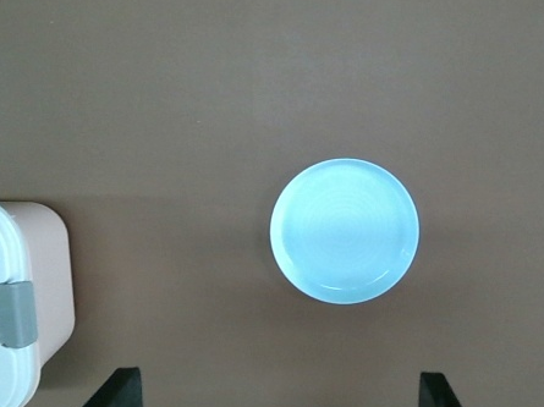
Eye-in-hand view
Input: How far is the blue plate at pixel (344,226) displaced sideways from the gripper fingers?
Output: 2.0 inches right, more or less.
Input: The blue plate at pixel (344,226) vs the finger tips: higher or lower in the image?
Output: In the image, the blue plate at pixel (344,226) appears higher than the finger tips.
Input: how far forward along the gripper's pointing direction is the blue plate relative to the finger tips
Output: The blue plate is 17.5 inches ahead.
